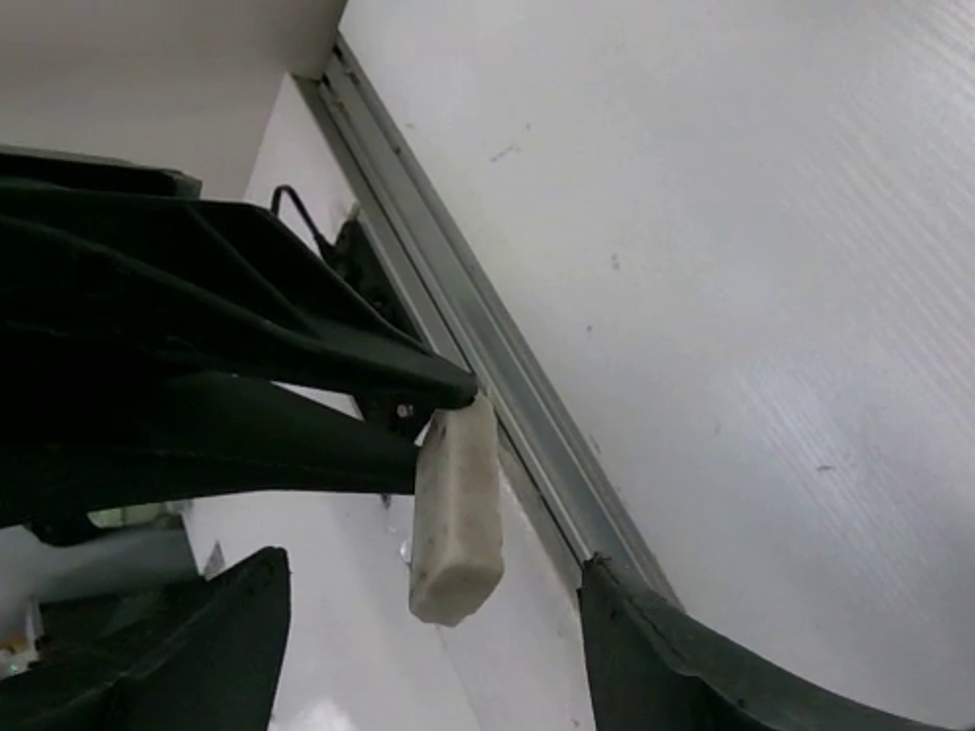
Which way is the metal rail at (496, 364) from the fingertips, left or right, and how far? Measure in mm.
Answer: 26 mm to the right
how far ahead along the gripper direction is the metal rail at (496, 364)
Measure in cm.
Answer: Around 30.8 cm
